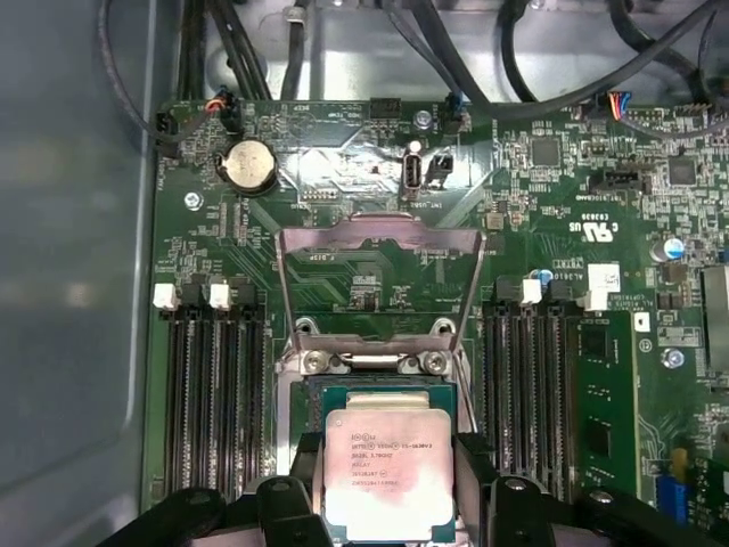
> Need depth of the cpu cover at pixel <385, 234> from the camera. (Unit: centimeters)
About 12.9 centimeters.
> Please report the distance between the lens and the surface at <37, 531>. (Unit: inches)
About 4.8 inches.
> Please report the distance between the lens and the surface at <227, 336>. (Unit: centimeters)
About 17.7 centimeters.
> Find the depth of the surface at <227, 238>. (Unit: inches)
About 7.3 inches.
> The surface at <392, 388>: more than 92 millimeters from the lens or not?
Yes.
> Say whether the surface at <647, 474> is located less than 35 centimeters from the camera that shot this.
Yes.
